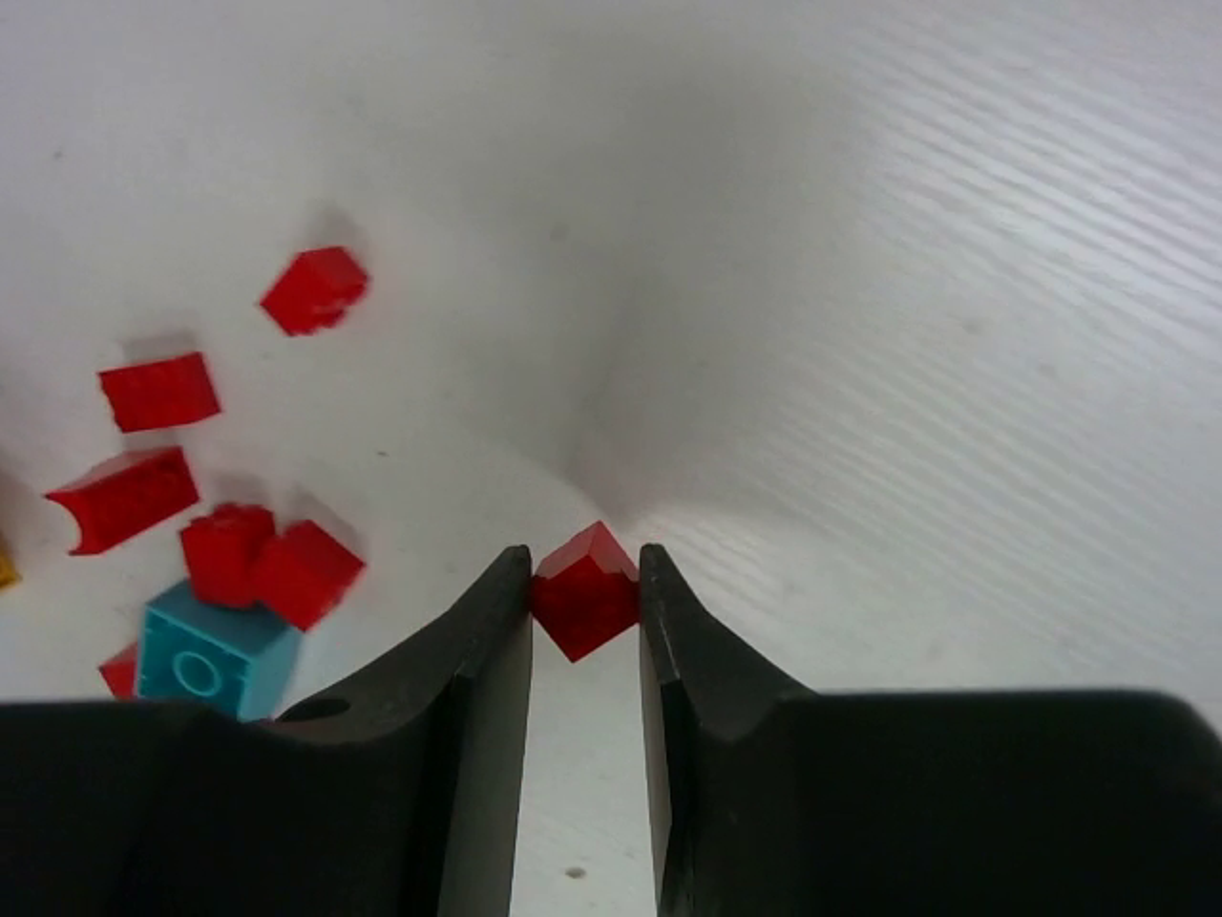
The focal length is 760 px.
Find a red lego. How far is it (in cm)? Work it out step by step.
Location: (134, 491)
Opposite edges: (76, 520), (185, 465)
Size in the image = √((185 - 76)² + (520 - 465)²) = 122 px
Physical size ≈ 2.8 cm
Distance from the camera = focal length · physical size / size in the image = 760 · 2.8 / 122 = 17.4 cm
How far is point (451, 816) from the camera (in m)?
0.067
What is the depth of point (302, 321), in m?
0.156
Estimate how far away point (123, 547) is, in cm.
20.9
